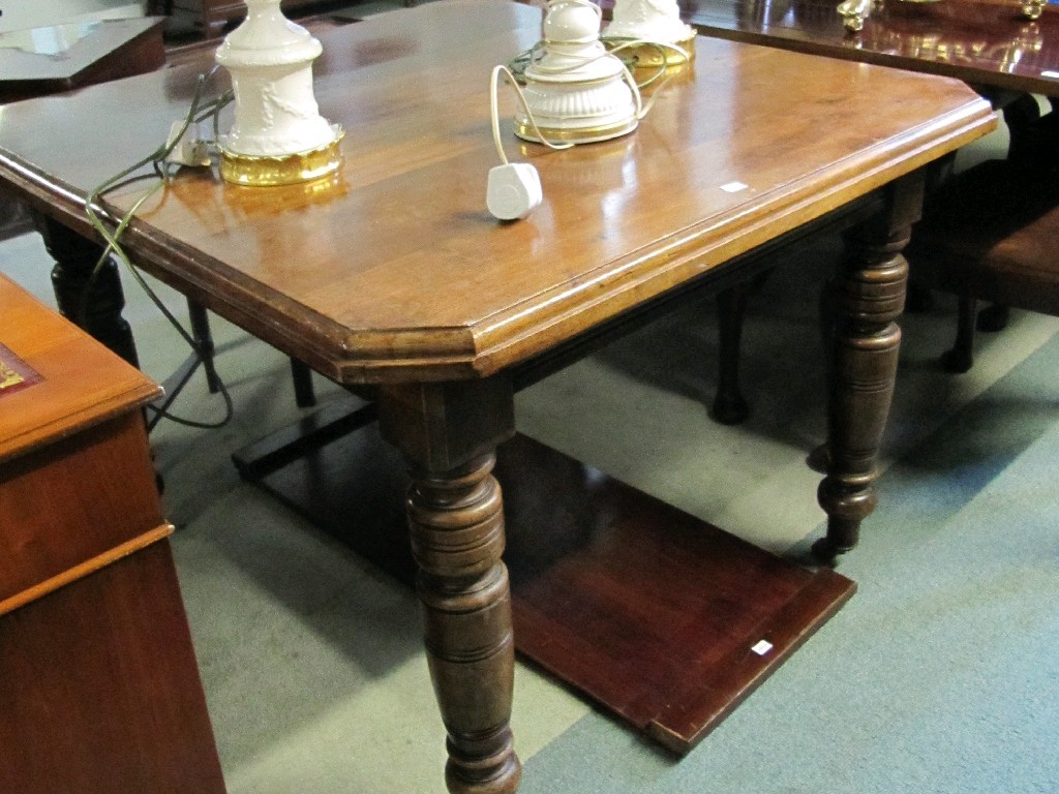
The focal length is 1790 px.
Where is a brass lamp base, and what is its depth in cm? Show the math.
Position in the image: (281, 165)
Opposite edges: (220, 173), (341, 158)
Size in the image = sqrt((341 - 220)^2 + (173 - 158)^2) = 122 px
Real size ≈ 14.0 cm
Depth = focal length * real size / size in the image = 1790 * 14.0 / 122 = 205.4 cm
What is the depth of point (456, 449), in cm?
182.6
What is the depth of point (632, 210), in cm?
194.8
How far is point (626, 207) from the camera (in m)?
1.957
